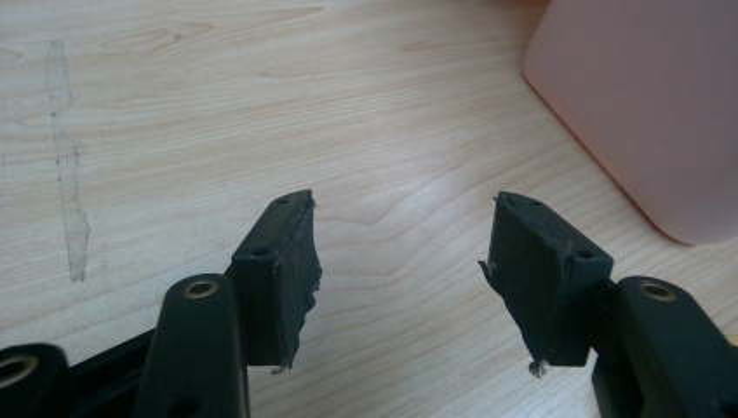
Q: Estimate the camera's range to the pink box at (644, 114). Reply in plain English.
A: Roughly 17.8 cm from the viewpoint.
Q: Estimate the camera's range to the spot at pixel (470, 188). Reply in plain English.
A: Roughly 19.1 cm from the viewpoint.
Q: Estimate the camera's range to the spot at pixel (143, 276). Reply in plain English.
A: Roughly 15.2 cm from the viewpoint.
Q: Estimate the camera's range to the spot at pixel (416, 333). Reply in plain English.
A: Roughly 15.2 cm from the viewpoint.
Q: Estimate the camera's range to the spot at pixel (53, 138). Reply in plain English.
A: Roughly 18.0 cm from the viewpoint.
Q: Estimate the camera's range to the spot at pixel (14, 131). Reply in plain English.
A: Roughly 18.0 cm from the viewpoint.
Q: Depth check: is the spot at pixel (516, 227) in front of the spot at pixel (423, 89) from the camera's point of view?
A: Yes.
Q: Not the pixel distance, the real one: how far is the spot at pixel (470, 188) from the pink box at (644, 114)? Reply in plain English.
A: roughly 8.8 cm
